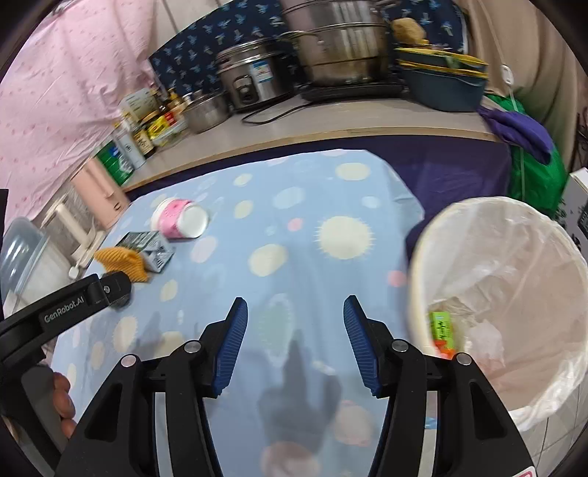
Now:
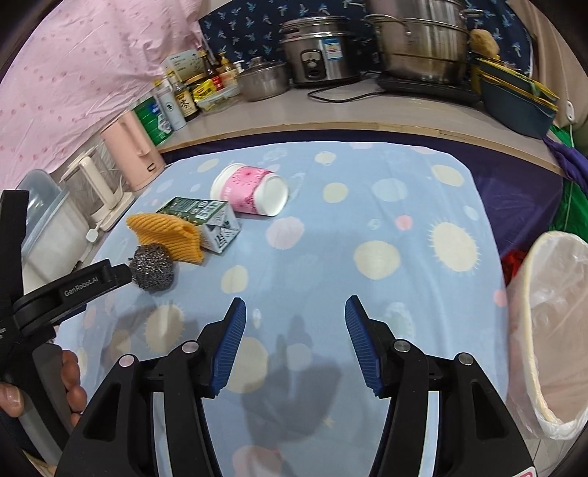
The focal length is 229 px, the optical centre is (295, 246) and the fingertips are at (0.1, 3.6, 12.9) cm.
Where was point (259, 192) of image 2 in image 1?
[180, 220]
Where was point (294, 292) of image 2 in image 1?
[206, 294]
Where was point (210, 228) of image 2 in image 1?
[148, 253]
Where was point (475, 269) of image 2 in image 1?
[366, 254]
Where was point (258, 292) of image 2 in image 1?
[183, 298]
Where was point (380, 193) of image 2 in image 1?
[279, 202]
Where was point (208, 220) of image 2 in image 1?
[145, 247]
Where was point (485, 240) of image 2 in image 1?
[383, 225]
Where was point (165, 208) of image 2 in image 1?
[121, 242]
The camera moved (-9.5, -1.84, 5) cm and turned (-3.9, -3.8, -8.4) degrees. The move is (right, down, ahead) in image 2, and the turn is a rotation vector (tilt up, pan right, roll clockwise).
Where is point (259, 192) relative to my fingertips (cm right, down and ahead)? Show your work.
Same point in image 1: (180, 220)
Lens distortion: too large to triangulate
Depth by eye ≈ 25.1 cm
Right of the camera ≈ -4.0 cm
Down from the camera ≈ -6.1 cm
From the fingertips = (right, down, depth) - fingertips = (-4.0, -6.1, 25.1) - (0.1, 3.6, 12.9) = (-4.1, -9.7, 12.2) cm
Between the fingers? no
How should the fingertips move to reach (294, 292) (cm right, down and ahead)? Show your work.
Same point in image 1: (206, 294)
Lens distortion: too large to triangulate
Depth by eye ≈ 21.1 cm
Right of the camera = (x - centre x) · depth / focal length = (294 - 295) · 21.1 / 229 = -0.1 cm
Down from the camera = (y - centre y) · depth / focal length = (292 - 246) · 21.1 / 229 = 4.2 cm
From the fingertips = (right, down, depth) - fingertips = (-0.1, 4.2, 21.1) - (0.1, 3.6, 12.9) = (-0.2, 0.6, 8.2) cm
Between the fingers? no
